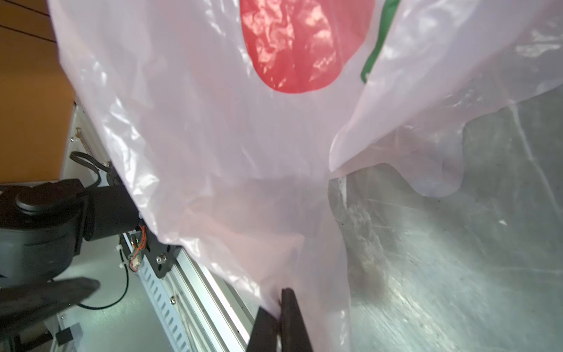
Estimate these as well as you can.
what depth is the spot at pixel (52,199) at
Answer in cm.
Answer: 24.5 cm
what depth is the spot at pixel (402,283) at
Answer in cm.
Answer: 15.8 cm
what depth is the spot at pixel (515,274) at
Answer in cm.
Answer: 12.7 cm
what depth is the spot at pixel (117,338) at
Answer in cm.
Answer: 42.4 cm
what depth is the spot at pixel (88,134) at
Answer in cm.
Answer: 44.3 cm
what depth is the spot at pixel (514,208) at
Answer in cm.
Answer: 12.4 cm
